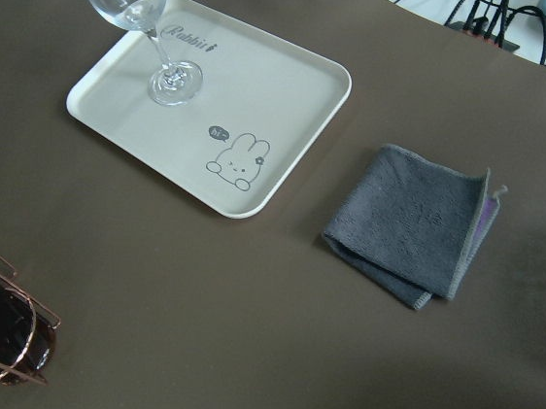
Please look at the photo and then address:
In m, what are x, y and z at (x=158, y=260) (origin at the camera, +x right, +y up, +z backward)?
(-0.116, -0.057, -0.452)

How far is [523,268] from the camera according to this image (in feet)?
1.30

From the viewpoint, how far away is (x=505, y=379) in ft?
1.19

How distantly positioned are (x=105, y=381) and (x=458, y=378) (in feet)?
1.02

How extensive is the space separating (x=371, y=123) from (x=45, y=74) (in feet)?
1.40

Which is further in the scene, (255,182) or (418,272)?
(255,182)

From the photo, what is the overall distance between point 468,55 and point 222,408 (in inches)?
17.26

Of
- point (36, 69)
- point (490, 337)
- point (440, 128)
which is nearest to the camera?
point (490, 337)

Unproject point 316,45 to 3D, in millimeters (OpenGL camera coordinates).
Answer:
(51, 187, -533)

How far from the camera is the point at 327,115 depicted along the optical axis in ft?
1.61

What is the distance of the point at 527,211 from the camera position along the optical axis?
1.364ft

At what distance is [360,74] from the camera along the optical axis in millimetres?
507

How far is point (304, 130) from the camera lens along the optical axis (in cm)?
48.7

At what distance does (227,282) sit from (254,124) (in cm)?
17.9

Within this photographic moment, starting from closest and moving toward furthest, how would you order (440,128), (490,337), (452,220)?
(490,337)
(452,220)
(440,128)

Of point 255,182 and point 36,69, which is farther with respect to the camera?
point 36,69

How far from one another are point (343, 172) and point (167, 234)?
0.19 meters

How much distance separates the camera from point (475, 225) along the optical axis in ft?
1.36

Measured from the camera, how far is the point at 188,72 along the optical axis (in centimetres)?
54.7

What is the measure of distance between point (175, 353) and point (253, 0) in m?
0.44

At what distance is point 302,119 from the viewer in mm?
493

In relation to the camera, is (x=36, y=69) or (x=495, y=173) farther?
(x=36, y=69)

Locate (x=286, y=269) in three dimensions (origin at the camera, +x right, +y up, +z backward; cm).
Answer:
(1.2, -6.2, -42.8)
